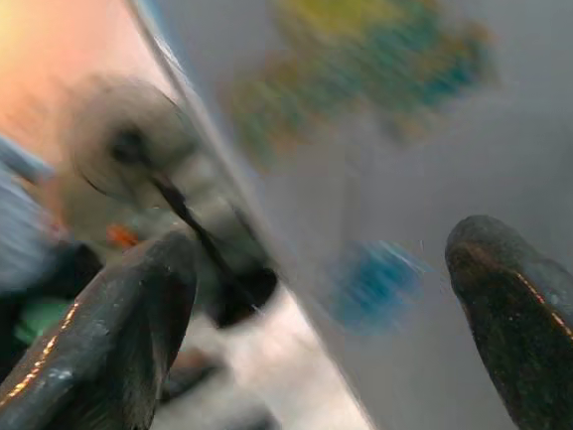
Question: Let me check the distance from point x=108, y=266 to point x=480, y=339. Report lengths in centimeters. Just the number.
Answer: 7.6

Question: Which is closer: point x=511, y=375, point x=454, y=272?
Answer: point x=511, y=375

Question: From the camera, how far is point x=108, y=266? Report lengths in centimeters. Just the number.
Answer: 7.4

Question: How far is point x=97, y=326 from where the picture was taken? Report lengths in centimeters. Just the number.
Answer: 6.1

